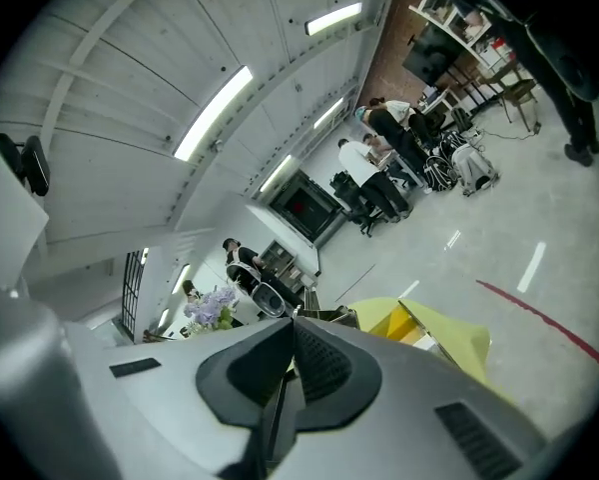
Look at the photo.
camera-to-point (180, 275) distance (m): 3.13
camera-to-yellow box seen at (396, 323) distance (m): 0.24
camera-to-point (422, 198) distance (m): 1.82
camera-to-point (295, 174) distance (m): 4.87
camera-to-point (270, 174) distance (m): 3.81
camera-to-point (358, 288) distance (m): 1.79
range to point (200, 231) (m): 3.06
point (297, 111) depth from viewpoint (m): 2.99
